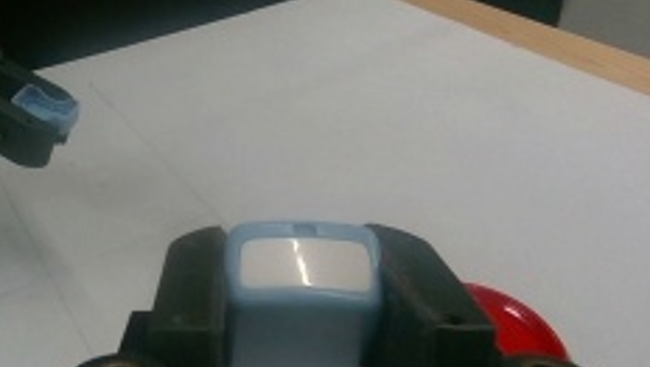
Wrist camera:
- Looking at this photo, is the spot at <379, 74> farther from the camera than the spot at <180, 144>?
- yep
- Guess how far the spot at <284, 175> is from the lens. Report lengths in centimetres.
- 36.0 centimetres
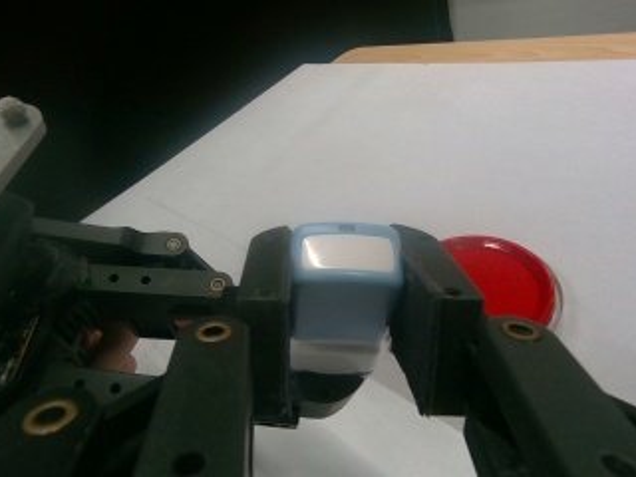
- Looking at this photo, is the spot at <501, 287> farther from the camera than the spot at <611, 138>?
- nope
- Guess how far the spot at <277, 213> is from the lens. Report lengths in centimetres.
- 34.5 centimetres
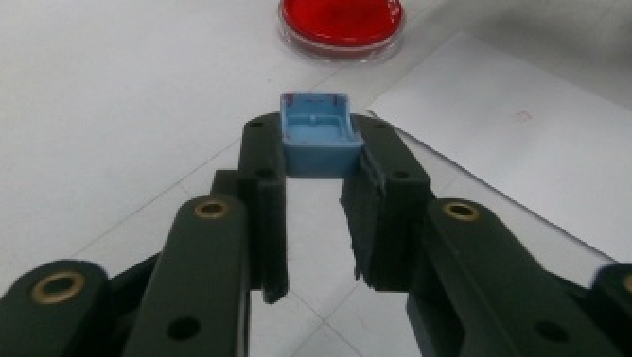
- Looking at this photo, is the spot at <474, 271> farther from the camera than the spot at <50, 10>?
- nope
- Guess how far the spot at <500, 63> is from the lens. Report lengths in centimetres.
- 26.2 centimetres
